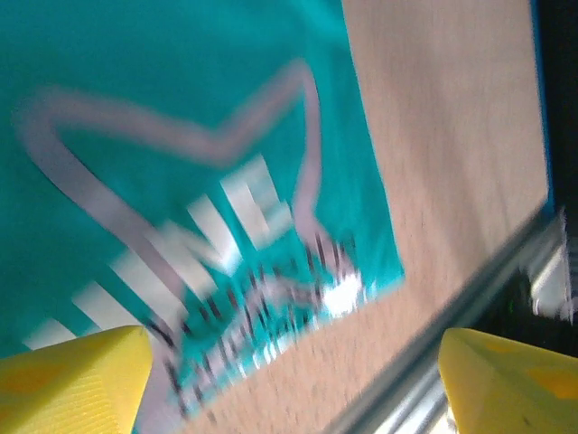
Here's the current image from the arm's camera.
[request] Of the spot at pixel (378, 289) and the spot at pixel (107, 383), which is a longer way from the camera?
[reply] spot at pixel (378, 289)
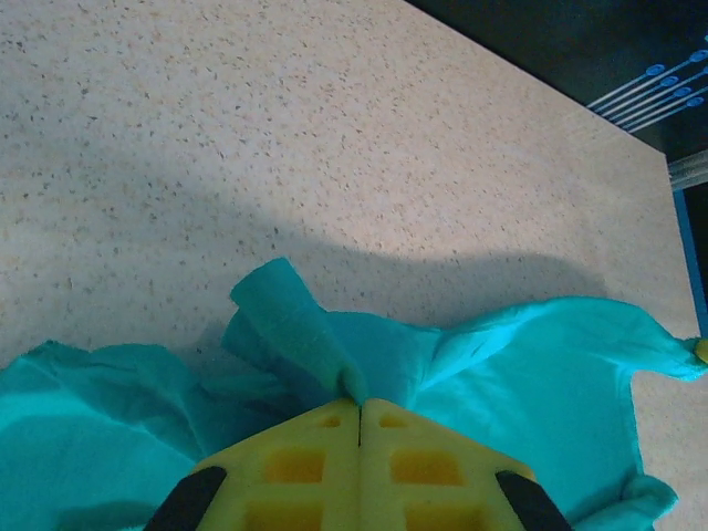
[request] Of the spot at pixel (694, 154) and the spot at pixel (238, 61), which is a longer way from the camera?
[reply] spot at pixel (694, 154)
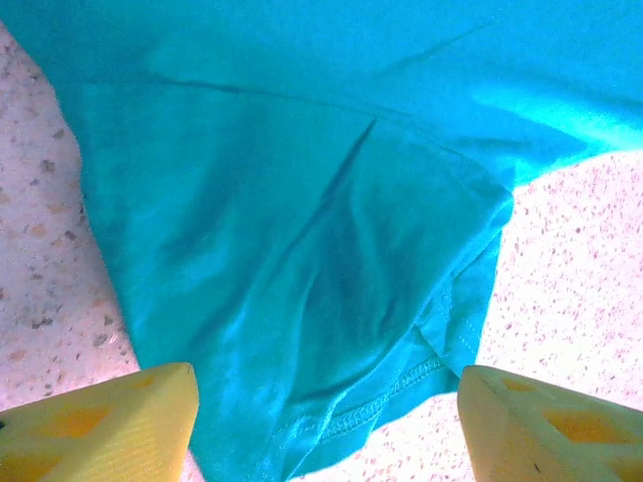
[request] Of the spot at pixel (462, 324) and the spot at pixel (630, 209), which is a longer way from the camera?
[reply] spot at pixel (630, 209)
